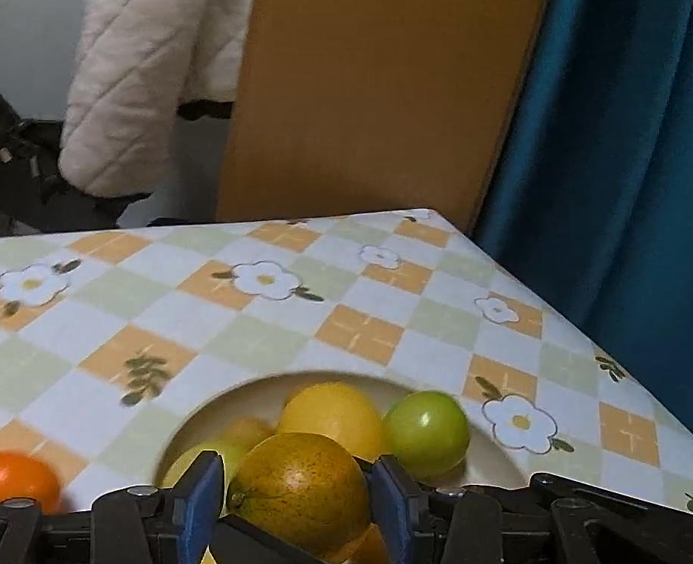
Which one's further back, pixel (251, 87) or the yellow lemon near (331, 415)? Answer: Pixel (251, 87)
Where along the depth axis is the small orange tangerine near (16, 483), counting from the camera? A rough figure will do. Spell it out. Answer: Eight inches
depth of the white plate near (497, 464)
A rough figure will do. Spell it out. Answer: Eleven inches
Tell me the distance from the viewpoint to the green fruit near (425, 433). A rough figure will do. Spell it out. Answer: Eleven inches
